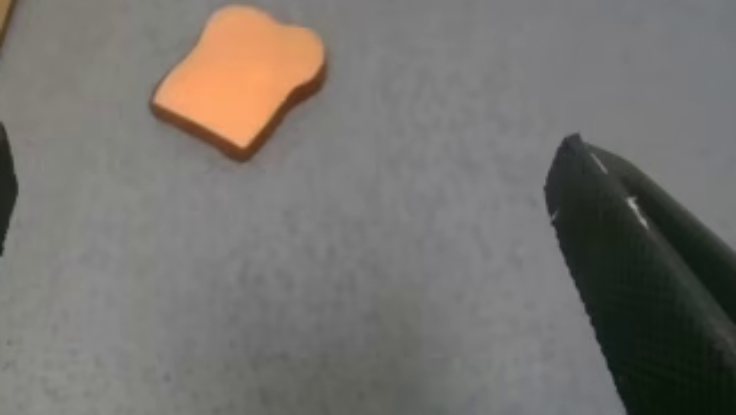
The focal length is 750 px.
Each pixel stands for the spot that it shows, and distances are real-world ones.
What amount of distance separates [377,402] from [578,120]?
0.257 metres

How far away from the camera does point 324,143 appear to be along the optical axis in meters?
0.519

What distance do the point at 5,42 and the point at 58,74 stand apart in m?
0.057

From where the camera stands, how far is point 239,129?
49.0 centimetres

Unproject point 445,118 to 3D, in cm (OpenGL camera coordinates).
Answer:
(5.2, 6.3, -54.5)

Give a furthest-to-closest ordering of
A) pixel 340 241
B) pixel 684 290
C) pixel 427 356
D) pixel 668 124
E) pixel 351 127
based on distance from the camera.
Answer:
1. pixel 668 124
2. pixel 351 127
3. pixel 340 241
4. pixel 427 356
5. pixel 684 290

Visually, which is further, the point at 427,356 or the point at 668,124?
the point at 668,124

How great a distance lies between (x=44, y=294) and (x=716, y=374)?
41.5 cm

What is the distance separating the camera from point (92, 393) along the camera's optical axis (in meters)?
0.405

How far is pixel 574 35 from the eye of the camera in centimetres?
60.4

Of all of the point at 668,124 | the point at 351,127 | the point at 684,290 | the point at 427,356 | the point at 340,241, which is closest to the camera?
the point at 684,290

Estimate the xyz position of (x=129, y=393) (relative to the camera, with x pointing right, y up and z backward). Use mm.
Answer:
(-135, -106, -409)

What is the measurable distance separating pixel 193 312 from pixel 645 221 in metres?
0.366

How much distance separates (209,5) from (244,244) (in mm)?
215

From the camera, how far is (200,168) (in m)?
0.493

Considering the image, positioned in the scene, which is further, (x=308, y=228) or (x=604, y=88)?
(x=604, y=88)

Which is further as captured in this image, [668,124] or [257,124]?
[668,124]

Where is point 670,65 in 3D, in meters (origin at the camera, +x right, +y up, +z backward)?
(0.219, 0.106, -0.599)

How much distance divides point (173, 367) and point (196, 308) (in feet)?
0.129

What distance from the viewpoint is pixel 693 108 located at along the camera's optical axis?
1.902 feet

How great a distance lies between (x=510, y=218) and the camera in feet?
1.665

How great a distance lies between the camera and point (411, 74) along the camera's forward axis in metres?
0.561

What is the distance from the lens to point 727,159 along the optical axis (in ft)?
1.834
